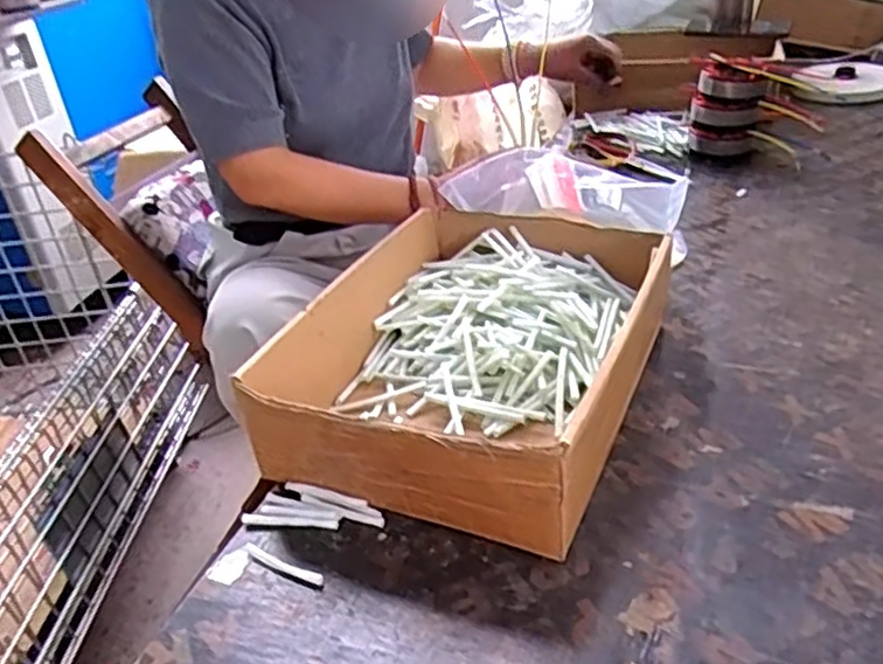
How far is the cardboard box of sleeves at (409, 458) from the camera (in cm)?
61.8
